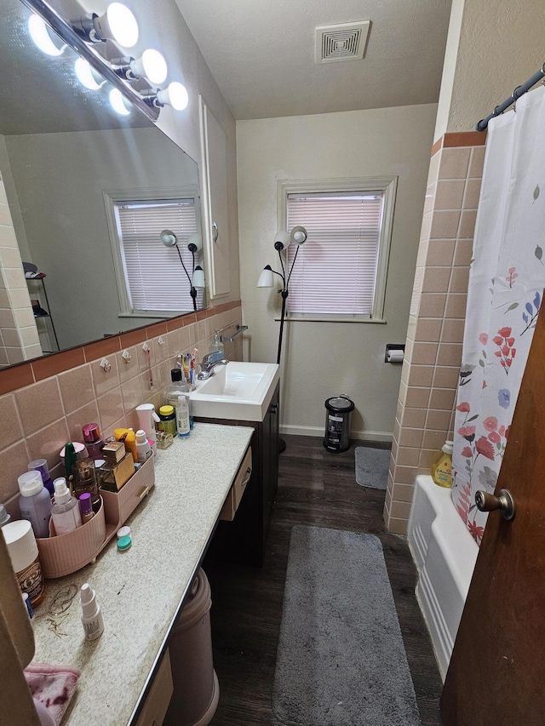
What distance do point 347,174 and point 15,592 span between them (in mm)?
2565

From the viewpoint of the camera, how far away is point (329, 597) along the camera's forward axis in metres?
1.33

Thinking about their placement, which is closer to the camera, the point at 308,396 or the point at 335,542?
the point at 335,542

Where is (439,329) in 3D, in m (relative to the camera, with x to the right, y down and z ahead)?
(0.78, -0.16, 1.34)

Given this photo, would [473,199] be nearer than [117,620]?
No

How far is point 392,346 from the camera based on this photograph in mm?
2371

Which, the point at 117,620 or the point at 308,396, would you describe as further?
the point at 308,396

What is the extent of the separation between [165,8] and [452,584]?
2.57m

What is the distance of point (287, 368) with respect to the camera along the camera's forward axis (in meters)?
2.58

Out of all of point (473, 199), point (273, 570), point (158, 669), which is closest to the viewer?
point (158, 669)

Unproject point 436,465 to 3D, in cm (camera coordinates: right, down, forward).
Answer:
(86, 54, 150)

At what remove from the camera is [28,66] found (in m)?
0.68

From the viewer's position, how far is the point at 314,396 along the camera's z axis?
261 cm

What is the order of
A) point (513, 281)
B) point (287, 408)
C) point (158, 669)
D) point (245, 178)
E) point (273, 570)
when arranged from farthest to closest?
1. point (287, 408)
2. point (245, 178)
3. point (273, 570)
4. point (513, 281)
5. point (158, 669)

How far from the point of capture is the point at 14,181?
625 mm

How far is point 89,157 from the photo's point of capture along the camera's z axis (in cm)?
88

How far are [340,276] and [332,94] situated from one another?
1.15m

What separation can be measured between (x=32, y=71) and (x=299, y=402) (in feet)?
7.81

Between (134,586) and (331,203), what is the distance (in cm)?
246

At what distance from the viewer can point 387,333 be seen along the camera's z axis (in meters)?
2.37

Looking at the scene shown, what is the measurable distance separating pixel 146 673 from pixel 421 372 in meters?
1.40

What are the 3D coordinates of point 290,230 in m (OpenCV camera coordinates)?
(0.15, -1.07, 2.32)

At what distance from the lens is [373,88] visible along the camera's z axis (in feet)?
5.85
